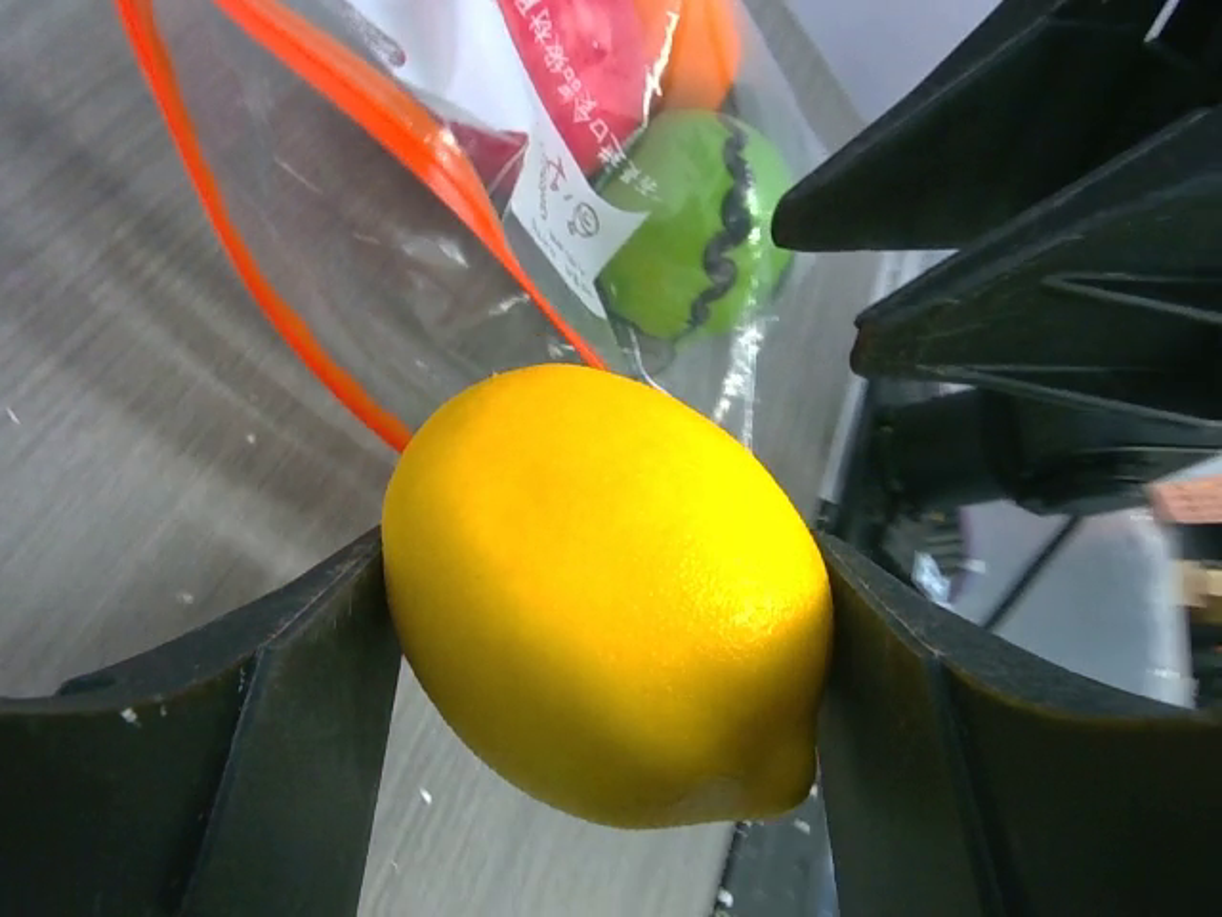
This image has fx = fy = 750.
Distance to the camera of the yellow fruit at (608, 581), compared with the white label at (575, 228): closer.
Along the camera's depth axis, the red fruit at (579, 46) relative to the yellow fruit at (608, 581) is farther.
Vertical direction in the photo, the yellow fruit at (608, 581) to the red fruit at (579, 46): up.
